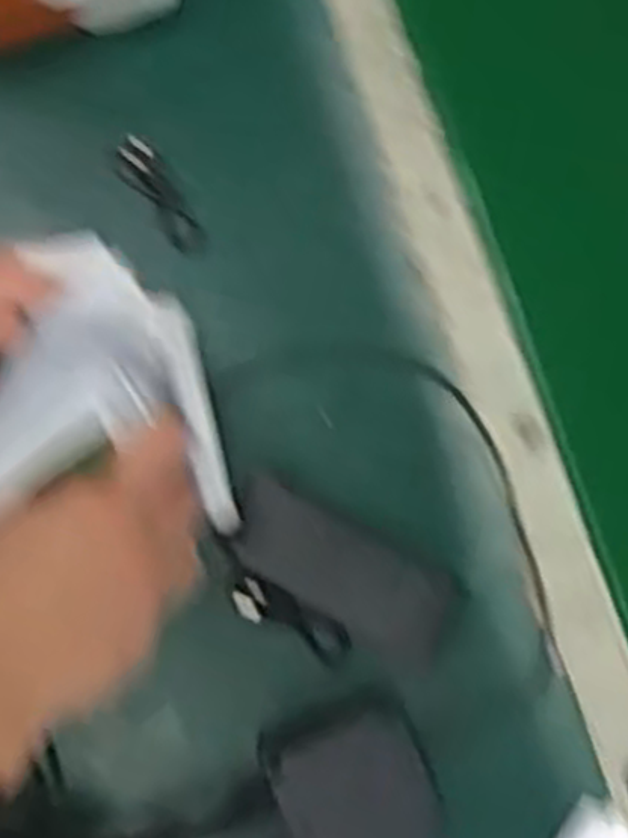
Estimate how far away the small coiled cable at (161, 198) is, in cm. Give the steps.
Endpoints: (122, 139), (201, 248)
True span ≈ 8.3 cm
Apparent span = √((201 − 122)² + (248 − 139)²) = 135 px
Focal length ≈ 1150 px
Distance = focal length × true span / apparent span = 1150 × 8.3 / 135 = 70.7 cm
